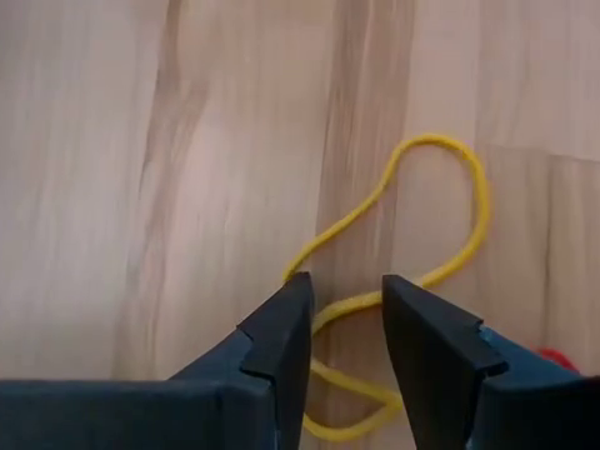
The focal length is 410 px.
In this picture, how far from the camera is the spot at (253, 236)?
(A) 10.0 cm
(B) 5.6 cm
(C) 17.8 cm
(A) 10.0 cm
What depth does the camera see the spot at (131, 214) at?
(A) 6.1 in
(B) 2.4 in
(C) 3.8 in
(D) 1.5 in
(C) 3.8 in
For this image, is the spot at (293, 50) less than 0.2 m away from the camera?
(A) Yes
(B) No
(A) Yes
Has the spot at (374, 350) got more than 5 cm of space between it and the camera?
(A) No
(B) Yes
(B) Yes
